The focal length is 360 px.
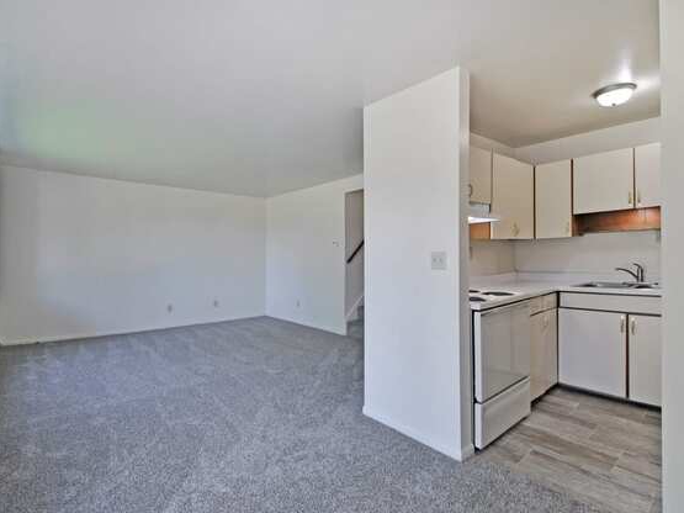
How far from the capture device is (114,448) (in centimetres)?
217

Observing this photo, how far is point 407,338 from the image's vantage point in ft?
7.86

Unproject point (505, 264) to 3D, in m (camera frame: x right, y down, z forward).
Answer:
(1.74, 0.08, 3.88)

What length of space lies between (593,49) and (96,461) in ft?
11.6

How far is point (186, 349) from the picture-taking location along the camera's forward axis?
441cm

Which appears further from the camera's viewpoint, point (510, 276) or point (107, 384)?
point (510, 276)

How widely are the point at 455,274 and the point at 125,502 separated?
2.01 m

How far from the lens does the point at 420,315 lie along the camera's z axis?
2.31m

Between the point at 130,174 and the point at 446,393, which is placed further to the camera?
the point at 130,174

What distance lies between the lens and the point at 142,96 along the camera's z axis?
2528 mm

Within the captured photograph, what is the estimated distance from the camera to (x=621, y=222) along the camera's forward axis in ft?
10.7

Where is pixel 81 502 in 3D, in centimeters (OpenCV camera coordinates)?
(-122, 115, 170)

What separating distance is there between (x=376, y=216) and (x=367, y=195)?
18 cm

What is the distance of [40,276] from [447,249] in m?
5.23

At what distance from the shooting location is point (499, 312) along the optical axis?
2368 mm

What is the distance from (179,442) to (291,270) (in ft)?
13.6

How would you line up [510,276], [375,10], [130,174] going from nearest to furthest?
[375,10], [510,276], [130,174]

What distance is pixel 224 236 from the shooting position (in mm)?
6350

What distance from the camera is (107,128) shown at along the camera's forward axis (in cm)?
318

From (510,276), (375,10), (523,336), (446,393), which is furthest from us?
(510,276)

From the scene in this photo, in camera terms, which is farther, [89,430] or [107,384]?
[107,384]

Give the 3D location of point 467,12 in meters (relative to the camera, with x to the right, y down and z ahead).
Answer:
(0.57, -1.09, 1.64)

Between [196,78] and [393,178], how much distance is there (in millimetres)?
1401
